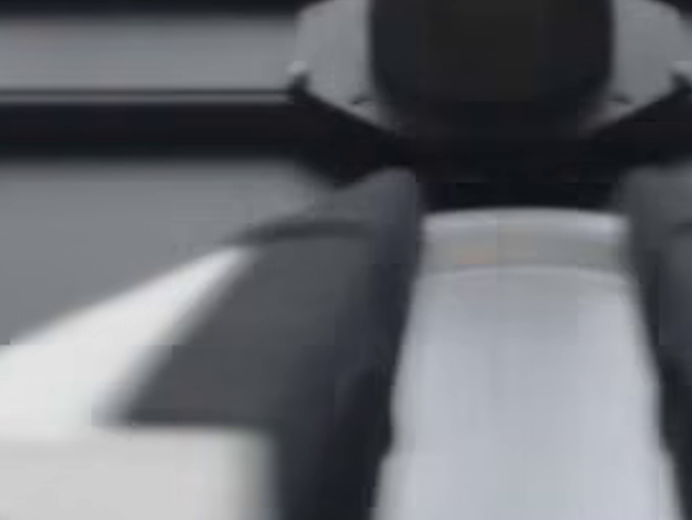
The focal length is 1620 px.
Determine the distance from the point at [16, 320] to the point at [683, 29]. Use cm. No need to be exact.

37

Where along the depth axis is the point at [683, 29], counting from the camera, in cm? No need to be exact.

82

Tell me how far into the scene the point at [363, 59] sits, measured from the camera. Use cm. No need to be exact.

82

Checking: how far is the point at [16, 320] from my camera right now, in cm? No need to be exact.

67

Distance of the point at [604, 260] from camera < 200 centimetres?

yes

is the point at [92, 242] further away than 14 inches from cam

yes

